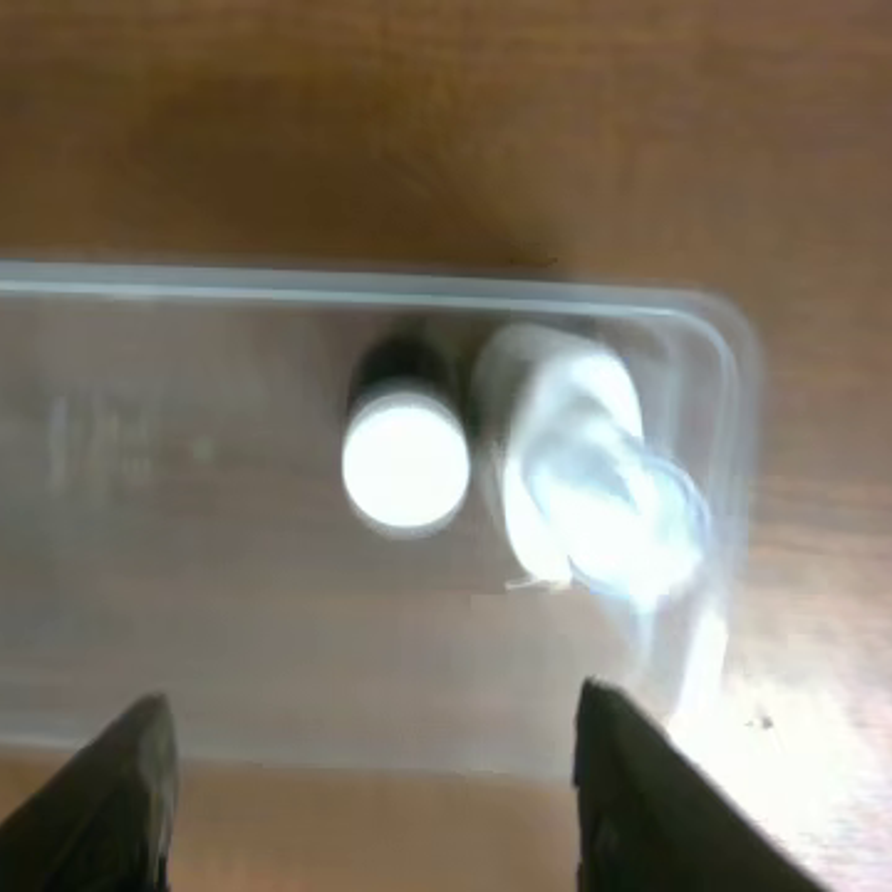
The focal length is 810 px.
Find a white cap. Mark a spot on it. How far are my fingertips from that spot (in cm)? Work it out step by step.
Where the fingertips would meet: pixel (343, 738), depth: about 9.5 cm
White cap: pixel (405, 449), depth: about 18.7 cm
Ahead = object depth - fingertip depth = 18.7 - 9.5 = 9.2 cm
Right of the fingertips: about 1.4 cm
Down from the fingertips: about -3.3 cm
Total distance = sqrt(ahead^2 + right^2 + down^2) = sqrt(9.2^2 + 1.4^2 + (-3.3)^2) = 9.9 cm
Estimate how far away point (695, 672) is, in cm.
32.0
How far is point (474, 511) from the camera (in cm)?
31.1
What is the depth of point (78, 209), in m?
0.294
